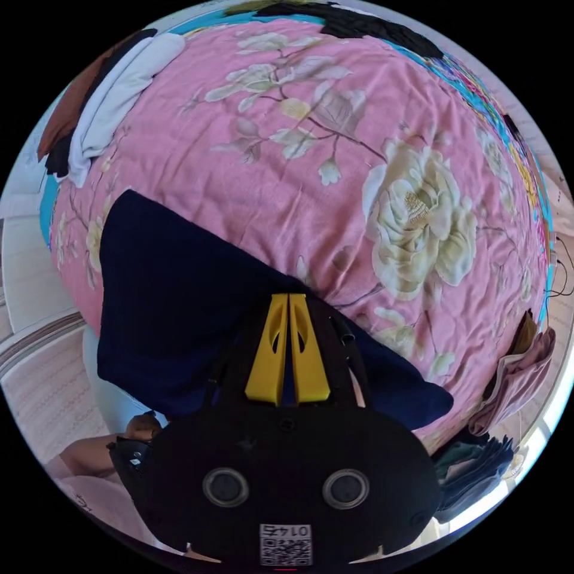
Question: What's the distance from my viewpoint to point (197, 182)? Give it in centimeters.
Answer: Approximately 12.3 centimeters.

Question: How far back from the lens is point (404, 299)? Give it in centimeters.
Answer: Approximately 13.6 centimeters.

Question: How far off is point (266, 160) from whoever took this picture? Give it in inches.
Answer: Approximately 4.7 inches.

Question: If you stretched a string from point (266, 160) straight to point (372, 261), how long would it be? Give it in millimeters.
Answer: Approximately 130 millimeters.

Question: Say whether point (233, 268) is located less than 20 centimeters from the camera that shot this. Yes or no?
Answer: Yes.

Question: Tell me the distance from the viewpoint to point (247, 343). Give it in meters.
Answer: Approximately 0.079 meters.

